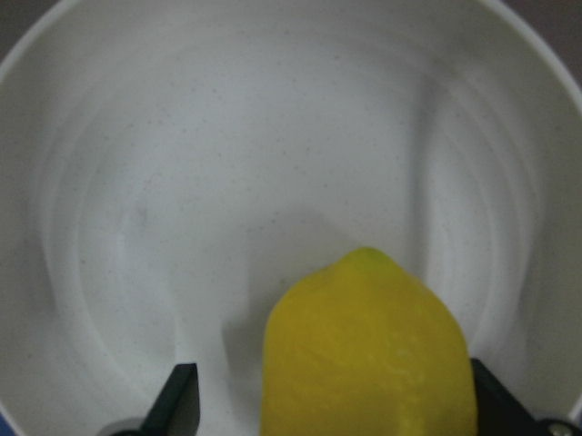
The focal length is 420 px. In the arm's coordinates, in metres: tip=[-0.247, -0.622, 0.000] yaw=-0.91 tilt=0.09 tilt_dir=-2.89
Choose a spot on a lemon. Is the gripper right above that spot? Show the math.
Lemon: at (367, 355)
Going straight down, the gripper lands at: (323, 370)
Gap right in the picture ≈ 0.009 m
Gap up in the picture ≈ 0.037 m
Picture right, in the arm's axes = (cos(yaw), sin(yaw)) = (cos(-0.91), sin(-0.91)) = (0.614, -0.790)
Picture up, in the arm's axes = (-sin(yaw), cos(yaw)) = (0.790, 0.614)
Move = gap right × picture right + gap up × picture up = 0.009 × (0.614, -0.790) + 0.037 × (0.790, 0.614) = (0.035, 0.016) m
New position = tip + move = (-0.247, -0.622) + (0.035, 0.016) = (-0.212, -0.606) m
Distance to move = √(0.035² + 0.016²) = 0.038 m
Lined up (within 0.02 m)? 0.038 ≥ 0.02, so no
